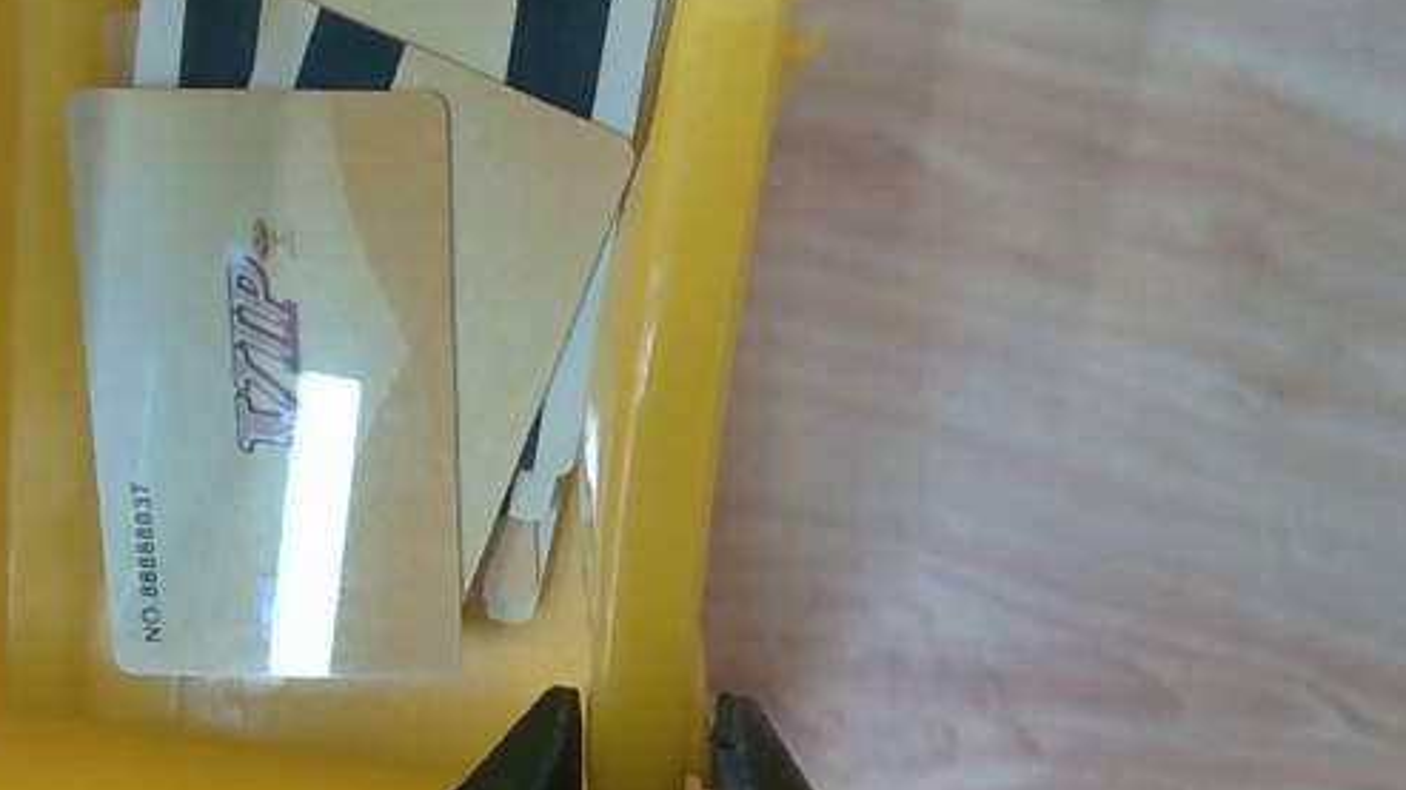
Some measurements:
Give me a length estimate for the card at (263, 201). Reply in plain English.
It measures roughly 85 millimetres.
Judging by the image, how wide do you think the card at (263, 201) is? Reply in plain English.
Maybe 52 millimetres.
